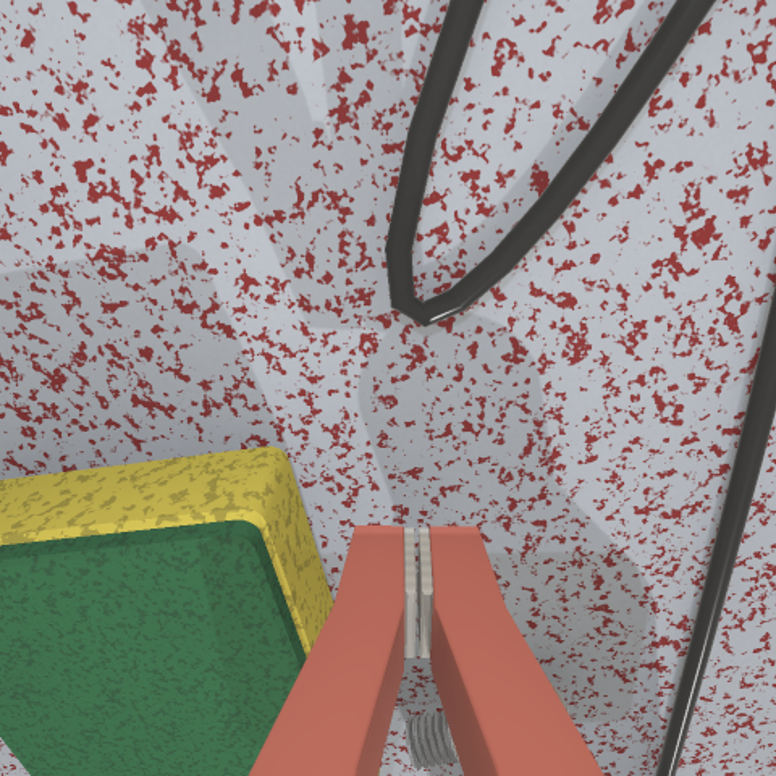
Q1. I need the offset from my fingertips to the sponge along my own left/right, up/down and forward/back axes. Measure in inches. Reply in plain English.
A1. To get to the sponge: 2.1 inches to the left, 0.5 inches down and 0.0 inches back.

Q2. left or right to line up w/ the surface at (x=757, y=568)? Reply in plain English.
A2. Confirmed: right.

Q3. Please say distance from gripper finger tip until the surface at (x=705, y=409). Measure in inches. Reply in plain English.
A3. 2.5 inches, roughly.

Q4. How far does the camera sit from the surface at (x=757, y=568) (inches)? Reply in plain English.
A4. I'd say 5.2 inches.

